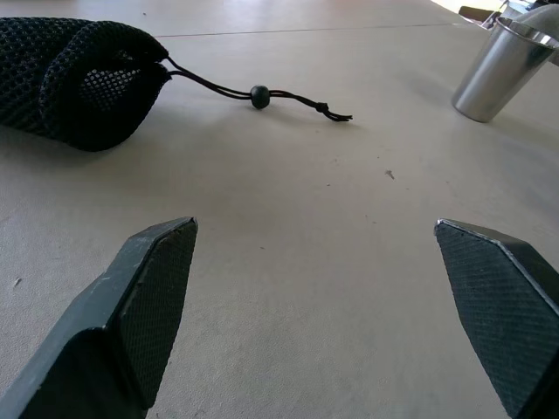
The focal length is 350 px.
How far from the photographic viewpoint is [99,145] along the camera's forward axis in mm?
193

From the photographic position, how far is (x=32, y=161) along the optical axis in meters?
0.181

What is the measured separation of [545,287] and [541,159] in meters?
0.316

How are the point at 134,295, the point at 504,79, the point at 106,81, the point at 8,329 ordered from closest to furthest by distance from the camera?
the point at 134,295, the point at 8,329, the point at 106,81, the point at 504,79

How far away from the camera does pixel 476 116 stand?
333 mm

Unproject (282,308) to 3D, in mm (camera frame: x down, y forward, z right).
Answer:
(45, 155, 1)

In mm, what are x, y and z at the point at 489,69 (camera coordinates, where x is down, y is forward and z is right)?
(-127, 311, 189)

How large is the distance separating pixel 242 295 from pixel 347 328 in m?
0.049

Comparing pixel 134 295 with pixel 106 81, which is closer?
pixel 134 295

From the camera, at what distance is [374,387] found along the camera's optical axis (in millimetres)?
137

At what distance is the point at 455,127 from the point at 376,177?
0.469ft

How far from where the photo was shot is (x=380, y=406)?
13.3 cm

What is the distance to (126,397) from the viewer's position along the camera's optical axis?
0.209 feet

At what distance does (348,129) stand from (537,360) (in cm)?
22.5

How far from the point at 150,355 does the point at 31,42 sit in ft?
0.584

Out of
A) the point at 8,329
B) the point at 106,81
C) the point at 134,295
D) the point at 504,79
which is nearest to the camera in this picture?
the point at 134,295

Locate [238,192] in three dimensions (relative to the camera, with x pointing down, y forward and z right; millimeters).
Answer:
(-9, 198, -24)

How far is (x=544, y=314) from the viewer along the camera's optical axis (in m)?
0.060

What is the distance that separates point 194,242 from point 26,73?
13.9cm

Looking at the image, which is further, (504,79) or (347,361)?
(504,79)

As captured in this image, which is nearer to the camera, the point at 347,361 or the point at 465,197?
the point at 347,361

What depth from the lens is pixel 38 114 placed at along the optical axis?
0.558 ft

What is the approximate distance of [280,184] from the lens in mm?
210
